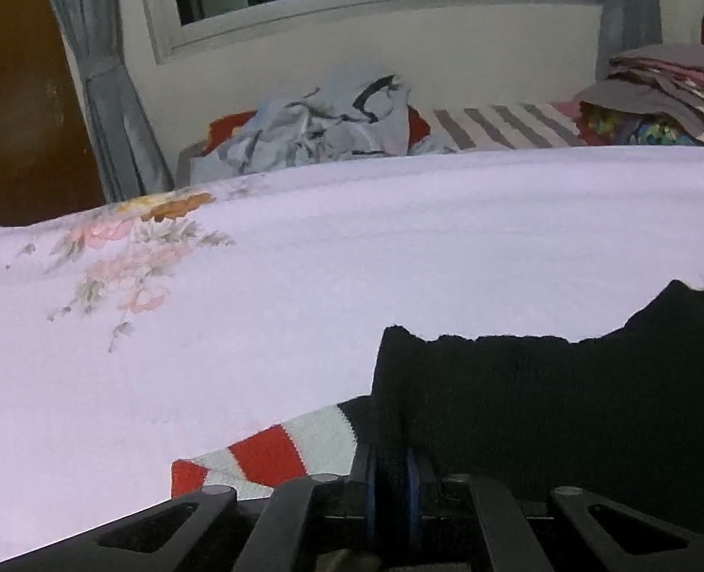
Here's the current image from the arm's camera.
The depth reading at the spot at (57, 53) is 58.4 in.
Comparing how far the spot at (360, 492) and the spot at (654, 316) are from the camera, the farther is the spot at (654, 316).
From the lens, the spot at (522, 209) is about 11.9 in away.
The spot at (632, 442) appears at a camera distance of 5.4 in.
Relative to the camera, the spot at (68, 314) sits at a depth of 11.0 in.
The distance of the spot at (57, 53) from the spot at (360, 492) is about 79.5 in.
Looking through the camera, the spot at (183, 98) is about 64.7 in away.
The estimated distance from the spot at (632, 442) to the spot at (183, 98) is 71.8 in.
